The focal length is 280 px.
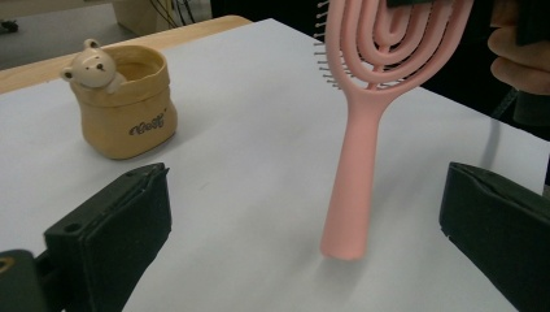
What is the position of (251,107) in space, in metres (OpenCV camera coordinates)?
(-0.030, -0.061, 0.350)

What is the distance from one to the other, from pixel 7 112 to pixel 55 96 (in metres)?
0.045

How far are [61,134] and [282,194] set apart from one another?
227 millimetres

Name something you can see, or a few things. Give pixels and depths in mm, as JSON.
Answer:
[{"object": "pot", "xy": [125, 98], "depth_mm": 225}, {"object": "handle", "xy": [353, 182], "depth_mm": 174}]

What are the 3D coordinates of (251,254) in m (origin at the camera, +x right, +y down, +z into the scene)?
(-0.019, 0.075, 0.216)

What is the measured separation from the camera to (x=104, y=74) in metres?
0.202

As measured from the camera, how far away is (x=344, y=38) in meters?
0.141

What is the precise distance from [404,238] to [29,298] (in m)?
0.252

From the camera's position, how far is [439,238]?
0.246 metres

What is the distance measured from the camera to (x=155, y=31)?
1620 mm

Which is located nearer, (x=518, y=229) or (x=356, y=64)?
(x=518, y=229)

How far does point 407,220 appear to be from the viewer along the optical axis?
256mm

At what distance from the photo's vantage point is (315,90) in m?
0.396

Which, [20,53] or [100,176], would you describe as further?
[20,53]

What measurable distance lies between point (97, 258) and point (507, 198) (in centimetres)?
9.5

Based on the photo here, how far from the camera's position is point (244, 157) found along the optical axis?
28.7cm

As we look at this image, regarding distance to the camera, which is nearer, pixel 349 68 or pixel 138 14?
pixel 349 68

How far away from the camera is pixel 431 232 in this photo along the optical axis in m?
0.249
